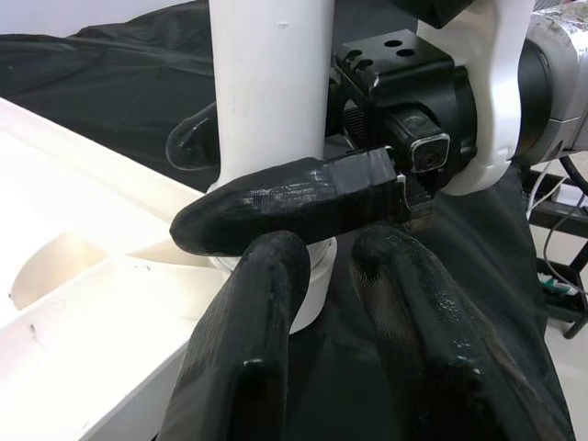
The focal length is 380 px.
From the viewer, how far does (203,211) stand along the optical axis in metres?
0.107

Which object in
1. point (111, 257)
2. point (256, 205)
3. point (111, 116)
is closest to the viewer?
point (256, 205)

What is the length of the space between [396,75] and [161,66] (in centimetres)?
34.0

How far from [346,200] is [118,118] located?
0.838ft

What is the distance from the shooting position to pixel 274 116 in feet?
0.360

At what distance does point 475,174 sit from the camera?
0.424ft

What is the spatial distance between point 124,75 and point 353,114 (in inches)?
12.12

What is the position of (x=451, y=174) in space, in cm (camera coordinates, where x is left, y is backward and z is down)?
(-5.3, -12.8, -1.6)

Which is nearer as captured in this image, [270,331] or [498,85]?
[270,331]

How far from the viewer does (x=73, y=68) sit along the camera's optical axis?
0.356m

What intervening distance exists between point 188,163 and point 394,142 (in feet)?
0.281

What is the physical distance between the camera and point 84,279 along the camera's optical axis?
0.135 metres

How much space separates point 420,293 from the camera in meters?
0.065

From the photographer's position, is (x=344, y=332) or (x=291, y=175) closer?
(x=291, y=175)

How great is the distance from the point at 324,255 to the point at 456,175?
0.186 ft

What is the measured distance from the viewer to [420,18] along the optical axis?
0.356ft

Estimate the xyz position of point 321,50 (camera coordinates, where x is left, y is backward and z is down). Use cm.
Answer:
(-0.7, -10.6, -4.8)

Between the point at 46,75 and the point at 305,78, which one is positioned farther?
the point at 46,75

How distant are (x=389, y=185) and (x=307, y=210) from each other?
0.97 inches

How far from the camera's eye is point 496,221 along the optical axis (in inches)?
8.67

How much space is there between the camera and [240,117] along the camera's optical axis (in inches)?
4.39

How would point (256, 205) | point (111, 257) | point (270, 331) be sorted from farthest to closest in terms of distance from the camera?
1. point (111, 257)
2. point (256, 205)
3. point (270, 331)

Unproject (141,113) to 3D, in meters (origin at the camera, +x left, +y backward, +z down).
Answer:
(0.126, -0.300, -0.085)
